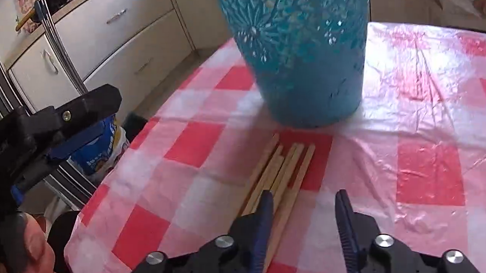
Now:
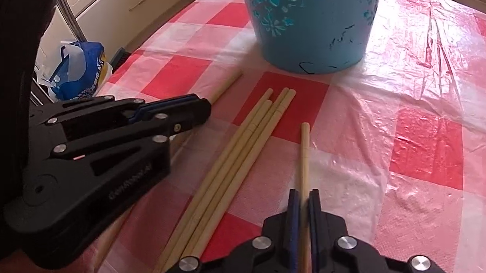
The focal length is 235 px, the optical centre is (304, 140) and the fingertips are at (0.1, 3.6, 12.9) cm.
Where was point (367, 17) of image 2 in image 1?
[357, 68]
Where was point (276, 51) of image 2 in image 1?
[282, 111]
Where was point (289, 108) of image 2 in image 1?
[300, 161]
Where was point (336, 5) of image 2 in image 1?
[328, 65]
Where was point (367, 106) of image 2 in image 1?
[369, 148]
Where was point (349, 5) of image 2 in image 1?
[339, 62]
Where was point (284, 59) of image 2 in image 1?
[289, 118]
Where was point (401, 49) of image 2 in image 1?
[393, 88]
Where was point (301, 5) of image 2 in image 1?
[297, 70]
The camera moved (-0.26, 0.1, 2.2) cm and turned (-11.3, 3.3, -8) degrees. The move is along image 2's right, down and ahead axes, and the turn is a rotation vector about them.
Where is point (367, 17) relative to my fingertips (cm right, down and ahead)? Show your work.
In image 1: (357, 68)
Lens distortion: too large to triangulate
Depth ≈ 14.8 cm
Right of the camera ≈ 4.5 cm
Down from the camera ≈ -8.9 cm
From the fingertips = (right, down, depth) - fingertips = (4.5, -8.9, 14.8) - (0.1, 3.6, 12.9) = (4.4, -12.5, 1.9) cm
Is that point where the fingertips would close? no
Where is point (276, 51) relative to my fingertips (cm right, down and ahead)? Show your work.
In image 1: (282, 111)
Lens distortion: small
With the camera's turn undone = (282, 111) rotated by (11.3, -3.3, 8) degrees = (275, 58)
Disparity in y = 58 - 51 = 7 px, too small to triangulate
Depth ≈ 17.2 cm
Right of the camera ≈ -2.1 cm
Down from the camera ≈ -6.8 cm
From the fingertips = (right, down, depth) - fingertips = (-2.1, -6.8, 17.2) - (0.1, 3.6, 12.9) = (-2.2, -10.4, 4.3) cm
Is that point where the fingertips would close? no
